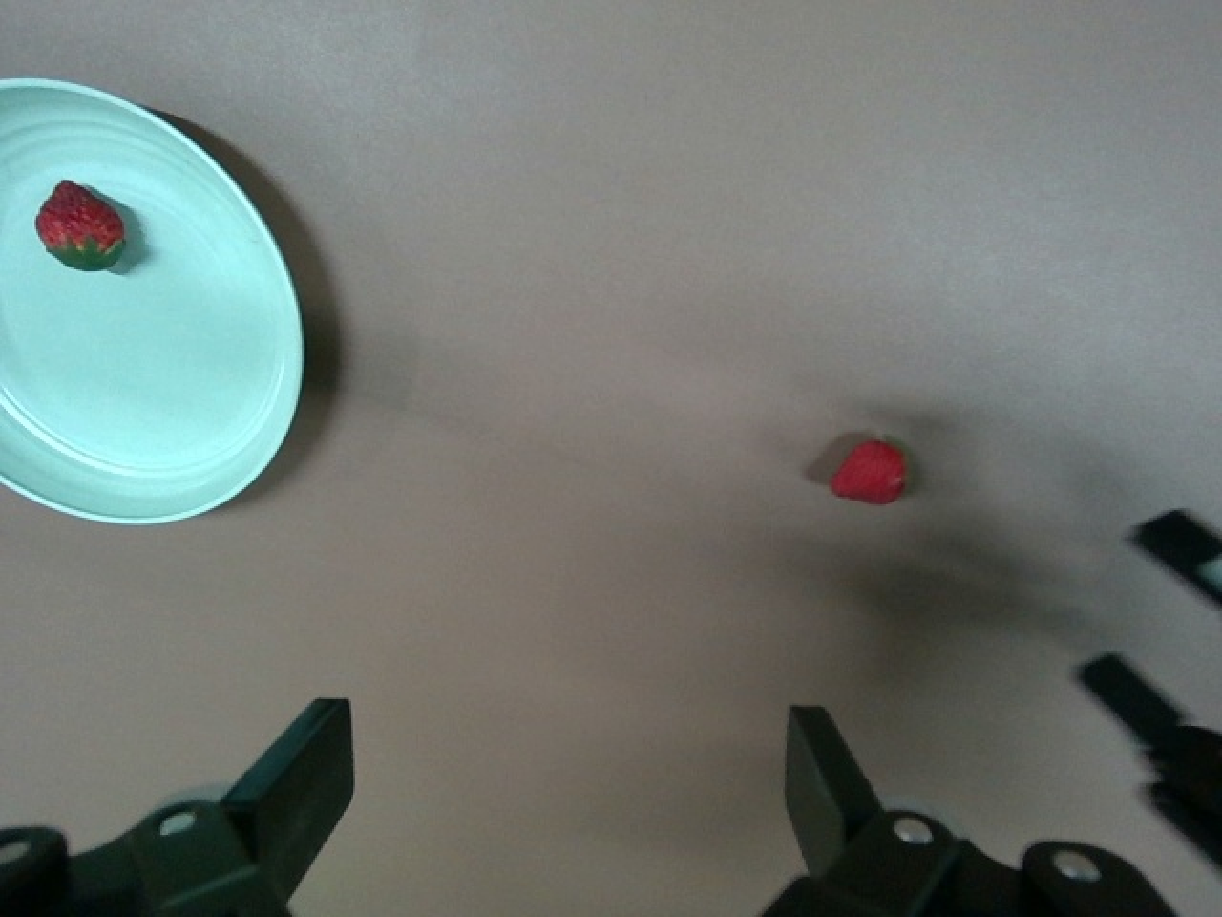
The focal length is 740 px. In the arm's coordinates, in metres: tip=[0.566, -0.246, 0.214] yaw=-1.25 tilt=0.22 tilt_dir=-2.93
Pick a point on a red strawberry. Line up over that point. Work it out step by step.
Red strawberry: pixel (79, 228)
Going straight down, the gripper lands at: (606, 459)
Gap right in the picture ≈ -0.221 m
Gap up in the picture ≈ 0.117 m
Picture right, in the arm's axes = (cos(yaw), sin(yaw)) = (cos(-1.25), sin(-1.25)) = (0.315, -0.949)
Picture up, in the arm's axes = (-sin(yaw), cos(yaw)) = (0.949, 0.315)
Move = gap right * picture right + gap up * picture up = -0.221 * (0.315, -0.949) + 0.117 * (0.949, 0.315) = (0.041, 0.247) m
Goal = tip + move = (0.566, -0.246) + (0.041, 0.247) = (0.607, 0.001) m
Distance to move = sqrt(0.041^2 + 0.247^2) = 0.250 m
Lined up already (within 0.02 m)? 0.250 >= 0.02, so no
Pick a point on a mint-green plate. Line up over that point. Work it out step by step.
Mint-green plate: pixel (149, 371)
Going straight down, the gripper lands at: (606, 459)
Gap right in the picture ≈ -0.224 m
Gap up in the picture ≈ 0.050 m
Picture right, in the arm's axes = (cos(yaw), sin(yaw)) = (cos(-1.25), sin(-1.25)) = (0.315, -0.949)
Picture up, in the arm's axes = (-sin(yaw), cos(yaw)) = (0.949, 0.315)
Move = gap right * picture right + gap up * picture up = -0.224 * (0.315, -0.949) + 0.050 * (0.949, 0.315) = (-0.023, 0.228) m
Goal = tip + move = (0.566, -0.246) + (-0.023, 0.228) = (0.543, -0.018) m
Distance to move = sqrt((-0.023)^2 + 0.228^2) = 0.229 m
Lined up already (within 0.02 m)? 0.229 >= 0.02, so no
